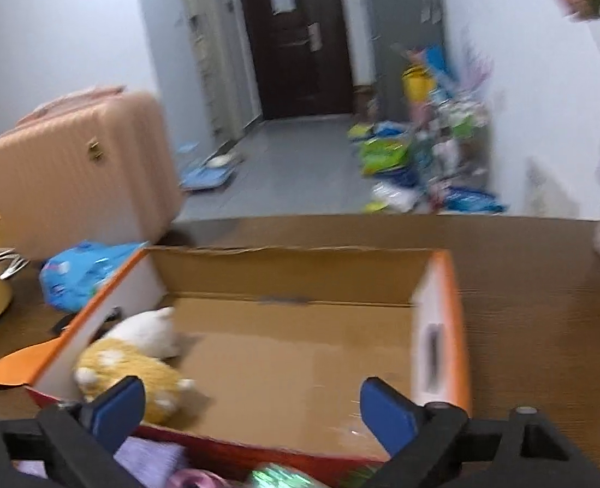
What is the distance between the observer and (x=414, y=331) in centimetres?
38.0

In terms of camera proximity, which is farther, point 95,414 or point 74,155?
point 74,155

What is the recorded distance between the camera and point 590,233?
507 mm

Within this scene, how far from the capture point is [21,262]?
61.5 centimetres

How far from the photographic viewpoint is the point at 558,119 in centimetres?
103.1

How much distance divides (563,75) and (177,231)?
3.752 feet

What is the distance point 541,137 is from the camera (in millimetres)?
1176

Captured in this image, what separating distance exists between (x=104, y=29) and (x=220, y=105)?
5.160 ft

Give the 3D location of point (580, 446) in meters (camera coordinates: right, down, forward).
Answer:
(0.232, 0.150, 0.237)

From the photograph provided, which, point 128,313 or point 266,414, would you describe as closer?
point 266,414

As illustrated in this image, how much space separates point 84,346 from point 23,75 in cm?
325.3

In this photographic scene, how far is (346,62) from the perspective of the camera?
4.257 meters

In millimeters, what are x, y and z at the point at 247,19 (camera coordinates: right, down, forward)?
(-533, -2596, 4144)

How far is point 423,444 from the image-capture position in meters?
0.074

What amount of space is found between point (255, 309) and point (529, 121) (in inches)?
52.47

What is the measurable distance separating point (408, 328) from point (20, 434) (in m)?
0.359

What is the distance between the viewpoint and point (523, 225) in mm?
544

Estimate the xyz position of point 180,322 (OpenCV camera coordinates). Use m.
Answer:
(-0.130, 0.085, 0.426)

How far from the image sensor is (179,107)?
2841 mm

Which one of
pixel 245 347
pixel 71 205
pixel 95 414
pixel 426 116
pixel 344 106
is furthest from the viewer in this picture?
pixel 344 106

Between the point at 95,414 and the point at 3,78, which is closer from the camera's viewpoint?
the point at 95,414

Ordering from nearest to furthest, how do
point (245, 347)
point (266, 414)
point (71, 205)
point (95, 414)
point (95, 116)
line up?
point (95, 414) → point (266, 414) → point (245, 347) → point (95, 116) → point (71, 205)

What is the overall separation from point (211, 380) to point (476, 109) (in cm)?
185.2
